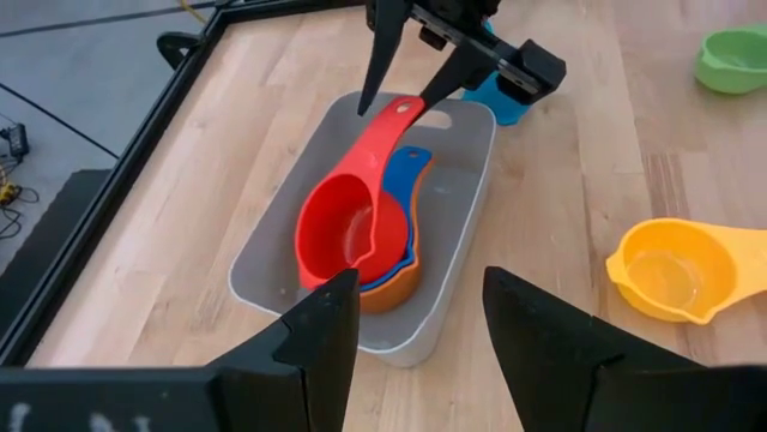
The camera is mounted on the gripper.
In this photo, is the red measuring cup at pixel (348, 228) on the left or the right side of the gripper?
A: right B: left
Answer: B
does the blue cup at pixel (409, 168) sit within 28 mm of the gripper's straight-ahead line?
A: Yes B: No
Answer: A
Is the orange cup at pixel (390, 288) farther from the gripper's fingertips than 300 mm, taking the shortest straight path?
A: Yes B: No
Answer: B
